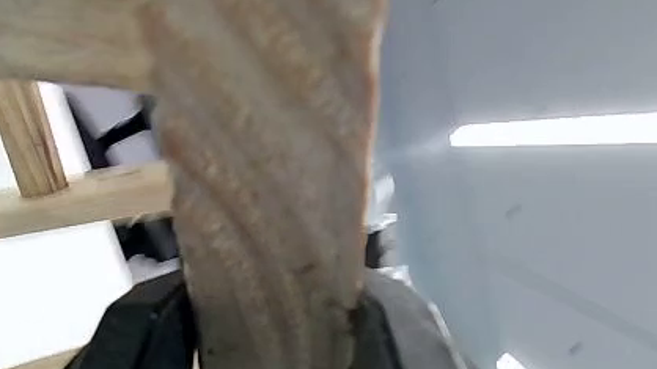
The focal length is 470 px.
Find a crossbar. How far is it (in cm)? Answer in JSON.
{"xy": [30, 134], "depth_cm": 23.1}
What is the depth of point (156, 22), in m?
0.066
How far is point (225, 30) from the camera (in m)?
0.066
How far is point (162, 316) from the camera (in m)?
0.073
